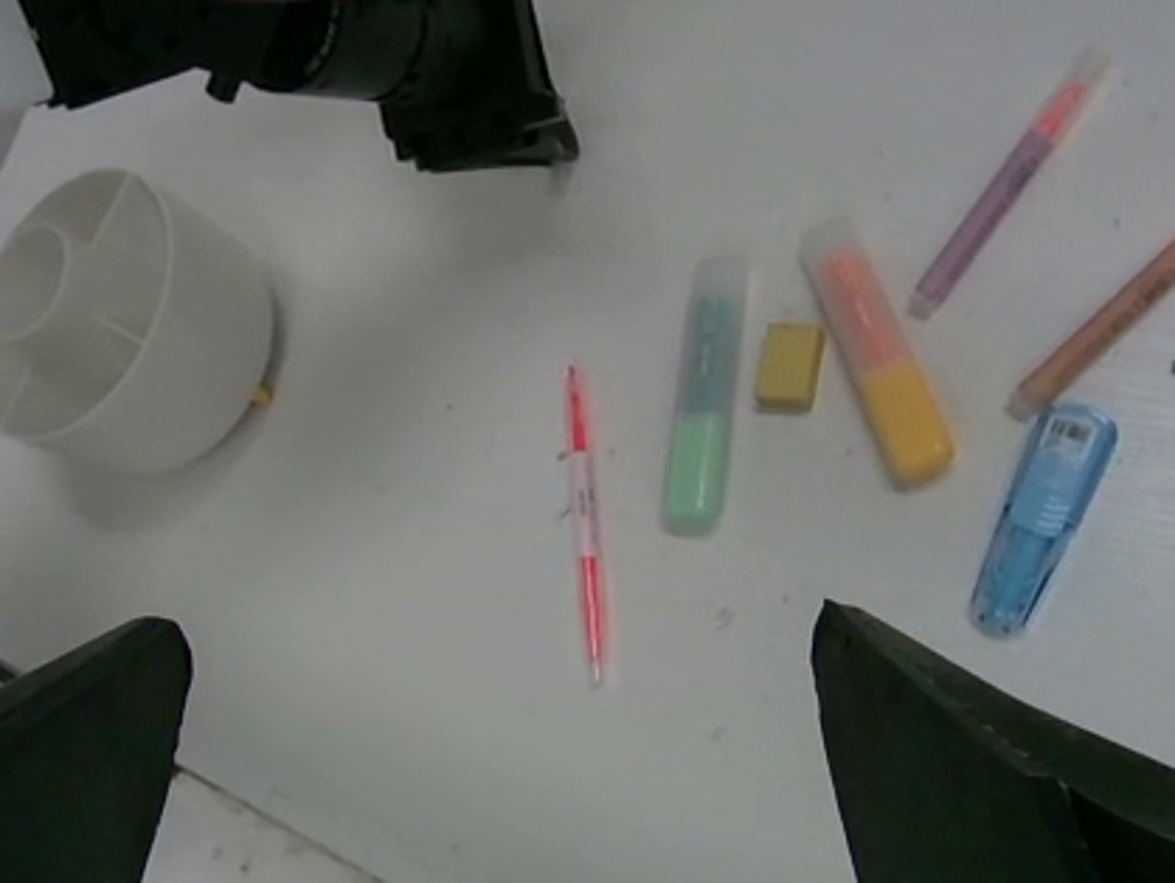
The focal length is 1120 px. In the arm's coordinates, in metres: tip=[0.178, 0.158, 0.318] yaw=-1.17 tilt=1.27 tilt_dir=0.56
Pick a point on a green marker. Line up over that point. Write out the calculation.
Green marker: pixel (695, 476)
Where the gripper would land: (920, 793)
Error right in the image ~ -0.070 m
Error up in the image ~ 0.129 m
Image right, in the arm's axes = (cos(yaw), sin(yaw)) = (cos(-1.17), sin(-1.17)) = (0.390, -0.921)
Image up, in the arm's axes = (-sin(yaw), cos(yaw)) = (0.921, 0.390)
Move = error right * image right + error up * image up = -0.070 * (0.390, -0.921) + 0.129 * (0.921, 0.390) = (0.092, 0.115) m
Goal = tip + move = (0.178, 0.158) + (0.092, 0.115) = (0.270, 0.273) m
Length of the move = sqrt(0.092**2 + 0.115**2) = 0.147 m
Lined up to begin with (within 0.02 m)? 0.147 >= 0.02, so no
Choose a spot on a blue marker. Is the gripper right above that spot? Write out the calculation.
Blue marker: pixel (1072, 442)
Where the gripper would land: (920, 793)
Error right in the image ~ 0.070 m
Error up in the image ~ 0.115 m
Image right, in the arm's axes = (cos(yaw), sin(yaw)) = (cos(-1.17), sin(-1.17)) = (0.390, -0.921)
Image up, in the arm's axes = (-sin(yaw), cos(yaw)) = (0.921, 0.390)
Move = error right * image right + error up * image up = 0.070 * (0.390, -0.921) + 0.115 * (0.921, 0.390) = (0.133, -0.020) m
Goal = tip + move = (0.178, 0.158) + (0.133, -0.020) = (0.311, 0.138) m
Length of the move = sqrt(0.133**2 + (-0.020)**2) = 0.134 m
Lined up (within 0.02 m)? 0.134 >= 0.02, so no
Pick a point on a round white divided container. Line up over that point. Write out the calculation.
Round white divided container: pixel (122, 330)
Where the gripper would land: (920, 793)
Error right in the image ~ -0.328 m
Error up in the image ~ 0.228 m
Image right, in the arm's axes = (cos(yaw), sin(yaw)) = (cos(-1.17), sin(-1.17)) = (0.390, -0.921)
Image up, in the arm's axes = (-sin(yaw), cos(yaw)) = (0.921, 0.390)
Move = error right * image right + error up * image up = -0.328 * (0.390, -0.921) + 0.228 * (0.921, 0.390) = (0.082, 0.391) m
Goal = tip + move = (0.178, 0.158) + (0.082, 0.391) = (0.260, 0.549) m
Length of the move = sqrt(0.082**2 + 0.391**2) = 0.400 m
Lined up to begin with (within 0.02 m)? 0.400 >= 0.02, so no
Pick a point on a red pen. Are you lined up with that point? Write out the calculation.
Red pen: pixel (583, 504)
Where the gripper would land: (920, 793)
Error right in the image ~ -0.127 m
Error up in the image ~ 0.130 m
Image right, in the arm's axes = (cos(yaw), sin(yaw)) = (cos(-1.17), sin(-1.17)) = (0.390, -0.921)
Image up, in the arm's axes = (-sin(yaw), cos(yaw)) = (0.921, 0.390)
Move = error right * image right + error up * image up = -0.127 * (0.390, -0.921) + 0.130 * (0.921, 0.390) = (0.070, 0.168) m
Goal = tip + move = (0.178, 0.158) + (0.070, 0.168) = (0.248, 0.326) m
Length of the move = sqrt(0.070**2 + 0.168**2) = 0.182 m
Lined up (within 0.02 m)? 0.182 >= 0.02, so no
